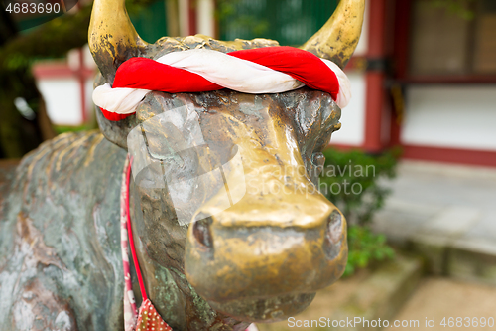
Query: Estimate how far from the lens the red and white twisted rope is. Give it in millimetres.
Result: 784 millimeters from the camera.
